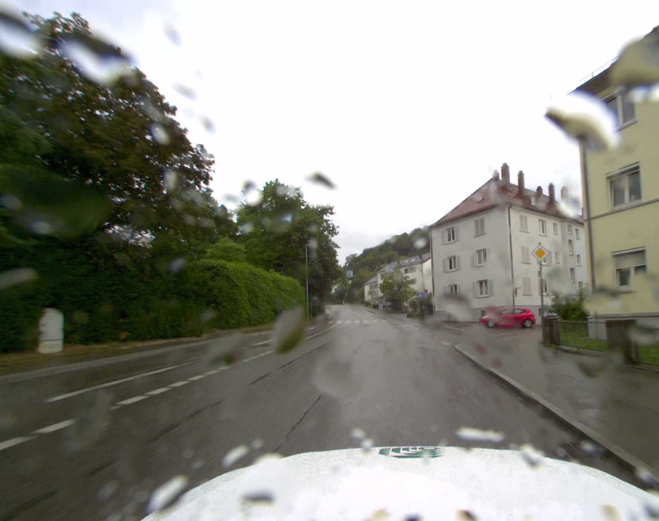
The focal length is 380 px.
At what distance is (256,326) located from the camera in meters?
26.9

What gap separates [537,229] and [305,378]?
3103cm

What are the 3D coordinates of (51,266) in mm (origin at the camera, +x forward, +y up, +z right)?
(13153, -298, -8001)

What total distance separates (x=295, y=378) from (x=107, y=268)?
10986mm

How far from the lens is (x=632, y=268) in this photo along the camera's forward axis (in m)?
11.1

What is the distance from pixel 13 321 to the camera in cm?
1191

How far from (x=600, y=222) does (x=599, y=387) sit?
953 centimetres

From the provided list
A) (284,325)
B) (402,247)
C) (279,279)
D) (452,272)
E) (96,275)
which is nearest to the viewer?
(96,275)

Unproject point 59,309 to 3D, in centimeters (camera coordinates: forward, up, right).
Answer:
(1369, -163, -823)

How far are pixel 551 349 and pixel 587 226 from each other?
5874 mm

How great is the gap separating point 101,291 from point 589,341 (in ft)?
52.5

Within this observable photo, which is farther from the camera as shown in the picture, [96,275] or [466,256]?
[466,256]

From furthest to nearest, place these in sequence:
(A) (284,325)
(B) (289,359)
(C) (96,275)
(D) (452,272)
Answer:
(D) (452,272), (A) (284,325), (C) (96,275), (B) (289,359)

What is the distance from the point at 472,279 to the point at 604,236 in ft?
69.2

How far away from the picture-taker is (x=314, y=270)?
41.5 meters

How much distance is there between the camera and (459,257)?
34273 millimetres

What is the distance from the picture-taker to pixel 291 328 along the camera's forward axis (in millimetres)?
28100

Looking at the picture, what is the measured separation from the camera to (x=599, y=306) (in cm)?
1188

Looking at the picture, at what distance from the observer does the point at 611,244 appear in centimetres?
1171

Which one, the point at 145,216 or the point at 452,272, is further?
the point at 452,272

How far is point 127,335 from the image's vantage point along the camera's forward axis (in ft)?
52.1

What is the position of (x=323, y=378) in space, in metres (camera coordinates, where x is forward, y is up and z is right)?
(8.04, -2.49, -0.10)

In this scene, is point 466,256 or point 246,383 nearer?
point 246,383
